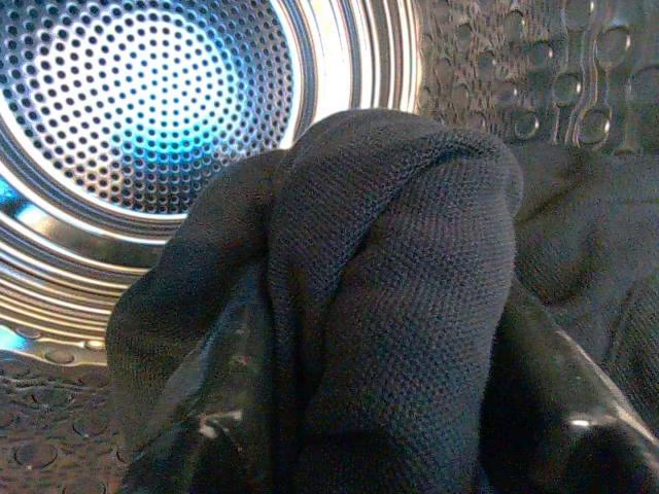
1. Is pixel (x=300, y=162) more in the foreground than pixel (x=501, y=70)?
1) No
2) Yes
2) Yes
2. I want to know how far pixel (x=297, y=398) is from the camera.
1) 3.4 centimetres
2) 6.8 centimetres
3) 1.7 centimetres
2) 6.8 centimetres
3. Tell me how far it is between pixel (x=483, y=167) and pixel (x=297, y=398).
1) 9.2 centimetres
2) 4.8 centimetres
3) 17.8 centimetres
2) 4.8 centimetres
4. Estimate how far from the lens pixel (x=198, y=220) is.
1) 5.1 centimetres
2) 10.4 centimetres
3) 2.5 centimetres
2) 10.4 centimetres
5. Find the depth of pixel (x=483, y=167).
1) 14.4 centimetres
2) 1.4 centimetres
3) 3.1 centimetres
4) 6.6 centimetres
4) 6.6 centimetres
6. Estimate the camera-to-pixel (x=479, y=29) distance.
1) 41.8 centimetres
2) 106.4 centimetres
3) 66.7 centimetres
1) 41.8 centimetres
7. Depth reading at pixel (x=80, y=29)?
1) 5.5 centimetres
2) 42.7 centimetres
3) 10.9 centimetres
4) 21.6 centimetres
2) 42.7 centimetres
